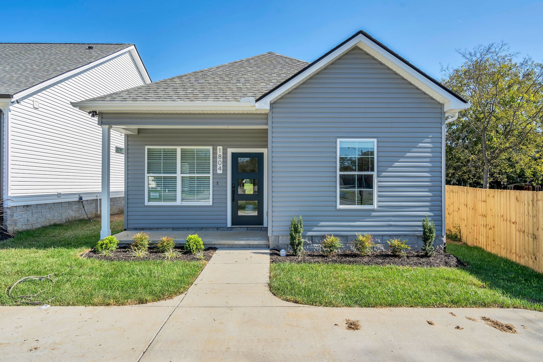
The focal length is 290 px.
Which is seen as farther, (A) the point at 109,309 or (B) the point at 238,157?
(B) the point at 238,157

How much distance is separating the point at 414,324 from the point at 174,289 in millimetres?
3276

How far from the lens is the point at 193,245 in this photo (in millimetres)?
6484

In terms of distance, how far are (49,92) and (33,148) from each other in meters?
2.00

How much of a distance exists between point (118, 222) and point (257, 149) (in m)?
6.24

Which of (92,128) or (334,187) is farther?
(92,128)

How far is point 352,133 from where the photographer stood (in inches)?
268

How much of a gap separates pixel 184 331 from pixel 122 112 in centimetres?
562

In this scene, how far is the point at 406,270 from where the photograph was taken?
5449 mm

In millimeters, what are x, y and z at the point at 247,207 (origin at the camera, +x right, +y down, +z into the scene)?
(-704, 786, 8617)

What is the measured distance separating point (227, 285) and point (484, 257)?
223 inches

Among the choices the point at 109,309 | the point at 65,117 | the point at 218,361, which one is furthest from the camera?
the point at 65,117

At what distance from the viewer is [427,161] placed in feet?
22.4

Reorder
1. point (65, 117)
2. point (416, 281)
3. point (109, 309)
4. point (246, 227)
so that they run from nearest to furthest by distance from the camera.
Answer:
point (109, 309) → point (416, 281) → point (246, 227) → point (65, 117)

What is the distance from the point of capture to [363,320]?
3.55 meters

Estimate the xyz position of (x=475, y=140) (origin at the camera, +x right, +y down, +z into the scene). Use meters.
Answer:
(11.16, -2.21, 16.08)

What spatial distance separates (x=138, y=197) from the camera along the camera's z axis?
8438 mm

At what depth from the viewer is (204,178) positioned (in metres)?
8.55

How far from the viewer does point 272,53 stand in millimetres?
10547

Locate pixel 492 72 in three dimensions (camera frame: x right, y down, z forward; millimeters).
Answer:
(10058, -4923, 13359)

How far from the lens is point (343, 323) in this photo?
3482 millimetres

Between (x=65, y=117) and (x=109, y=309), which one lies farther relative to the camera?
(x=65, y=117)

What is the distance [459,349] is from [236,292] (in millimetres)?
2846
